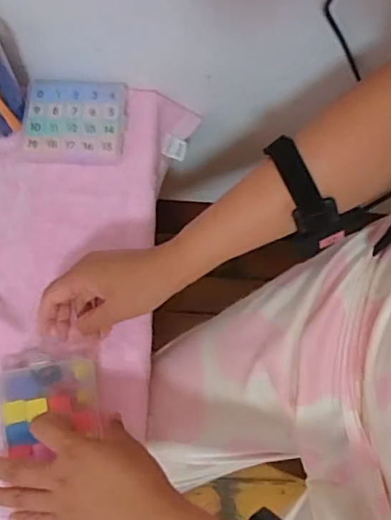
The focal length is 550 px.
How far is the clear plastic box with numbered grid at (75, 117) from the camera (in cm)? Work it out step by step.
Endpoints: (22, 122), (126, 121)
Real span ≈ 11.7 cm
Span in pixels = √((126 − 22)² + (122 − 121)²) = 104 px
Depth = focal length × real span ÷ span in pixels = 550 × 11.7 ÷ 104 = 61.9 cm
